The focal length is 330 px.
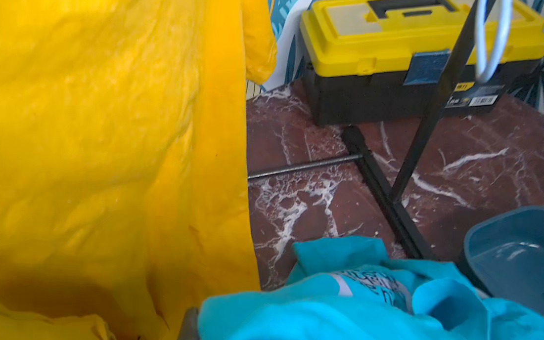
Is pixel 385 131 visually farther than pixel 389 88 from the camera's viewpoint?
Yes

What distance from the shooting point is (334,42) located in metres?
0.549

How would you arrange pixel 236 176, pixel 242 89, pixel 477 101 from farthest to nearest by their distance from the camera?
pixel 477 101, pixel 236 176, pixel 242 89

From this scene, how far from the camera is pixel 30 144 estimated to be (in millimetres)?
134

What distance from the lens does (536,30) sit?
58.4 centimetres

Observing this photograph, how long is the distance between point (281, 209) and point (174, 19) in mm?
381

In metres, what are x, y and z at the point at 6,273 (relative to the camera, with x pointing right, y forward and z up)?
(-0.134, 0.152, -0.050)

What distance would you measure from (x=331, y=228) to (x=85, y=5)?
0.478m

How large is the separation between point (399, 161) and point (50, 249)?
1.918 ft

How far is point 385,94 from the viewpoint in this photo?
0.631 meters

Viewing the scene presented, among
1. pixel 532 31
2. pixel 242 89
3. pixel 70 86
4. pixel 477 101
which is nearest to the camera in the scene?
pixel 70 86

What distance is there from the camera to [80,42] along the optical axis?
0.148 metres

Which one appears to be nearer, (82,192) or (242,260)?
(82,192)

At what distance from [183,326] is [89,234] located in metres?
0.170

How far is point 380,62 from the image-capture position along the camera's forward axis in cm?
56.8

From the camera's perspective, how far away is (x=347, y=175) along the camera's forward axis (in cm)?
62.0

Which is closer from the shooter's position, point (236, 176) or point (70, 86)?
point (70, 86)

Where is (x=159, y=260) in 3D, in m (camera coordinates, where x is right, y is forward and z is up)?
(-0.130, 0.375, -0.097)

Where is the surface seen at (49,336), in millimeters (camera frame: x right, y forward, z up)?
(-129, 182, -91)

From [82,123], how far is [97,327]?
140 millimetres

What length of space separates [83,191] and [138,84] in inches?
3.00

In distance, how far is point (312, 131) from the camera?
677mm

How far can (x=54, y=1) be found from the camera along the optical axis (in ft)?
0.414
